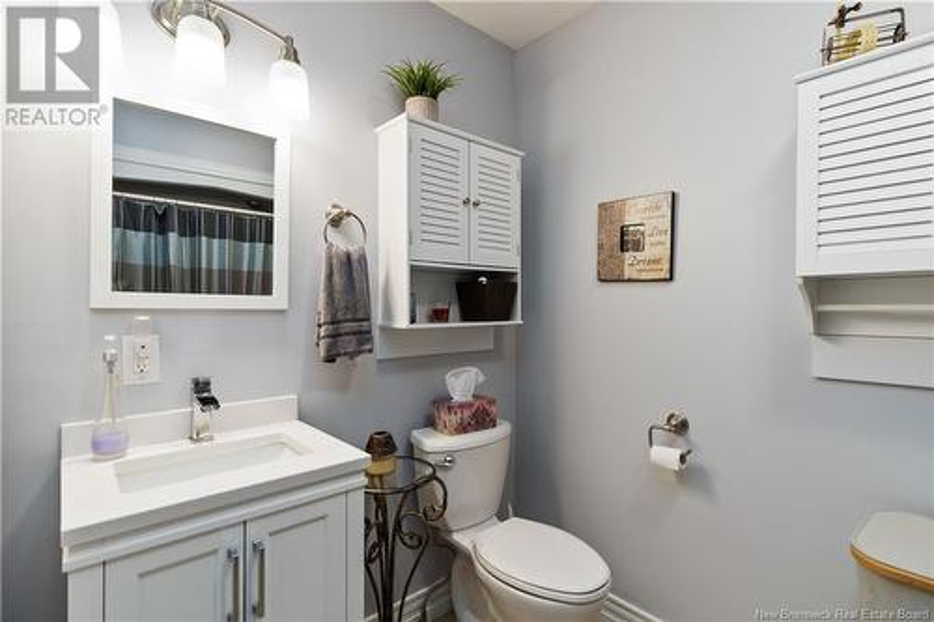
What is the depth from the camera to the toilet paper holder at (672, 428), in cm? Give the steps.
Edge pixels: (647, 438), (689, 421)
Real size across the view ≈ 16.2 cm
Size in pixels = √((689 - 647)² + (438 - 421)²) = 45 px
Focal length ≈ 460 px
Distance from the camera = focal length × real size / size in pixels = 460 × 16.2 / 45 = 165.6 cm
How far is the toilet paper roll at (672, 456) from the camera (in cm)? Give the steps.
Edge pixels: (648, 454), (688, 460)
Real size across the view ≈ 13.6 cm
Size in pixels = √((688 - 648)² + (460 - 454)²) = 40 px
Distance from the camera = focal length × real size / size in pixels = 460 × 13.6 / 40 = 156.4 cm
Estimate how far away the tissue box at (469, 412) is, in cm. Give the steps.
Edge pixels: (432, 418), (498, 411)
Real size across the view ≈ 25.4 cm
Size in pixels = √((498 - 432)² + (418 - 411)²) = 66 px
Distance from the camera = focal length × real size / size in pixels = 460 × 25.4 / 66 = 177.0 cm
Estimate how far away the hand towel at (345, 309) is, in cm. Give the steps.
Edge pixels: (332, 241), (332, 362)
Real size across the view ≈ 39.3 cm
Size in pixels = 362 - 241 = 121 px
Distance from the camera = focal length × real size / size in pixels = 460 × 39.3 / 121 = 149.4 cm
